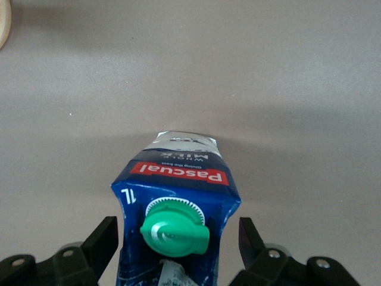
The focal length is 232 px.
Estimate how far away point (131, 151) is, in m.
0.30
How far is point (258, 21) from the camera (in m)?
0.27
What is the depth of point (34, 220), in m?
0.33
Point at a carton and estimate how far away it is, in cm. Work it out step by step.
Pixel: (177, 197)
Opposite edges: (122, 208), (237, 208)
Size in pixels = 237 - 122 = 115 px
Physical size: about 5.8 cm
Depth = focal length * physical size / size in pixels = 232 * 5.8 / 115 = 11.7 cm
